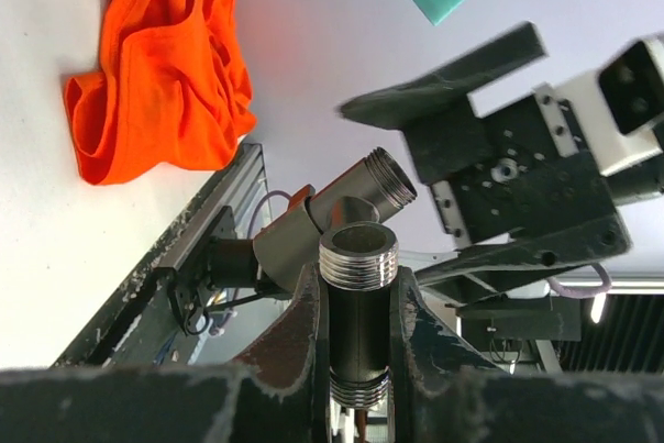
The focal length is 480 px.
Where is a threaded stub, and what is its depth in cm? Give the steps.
Pixel: (396, 188)
Opposite edges: (370, 153), (408, 203)
Span in the image = sqrt((408 - 370)**2 + (203 - 153)**2) = 63 px
True span ~ 2.4 cm
Depth = focal length * true span / span in the image = 480 * 2.4 / 63 = 18.3 cm
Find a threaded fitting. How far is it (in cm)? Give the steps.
Pixel: (357, 244)
Opposite edges: (320, 256), (397, 256)
Span in the image = 397 - 320 = 77 px
True span ~ 1.9 cm
Depth = focal length * true span / span in the image = 480 * 1.9 / 77 = 11.8 cm
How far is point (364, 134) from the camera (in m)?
0.833
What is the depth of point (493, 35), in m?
0.740
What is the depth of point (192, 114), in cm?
48.5
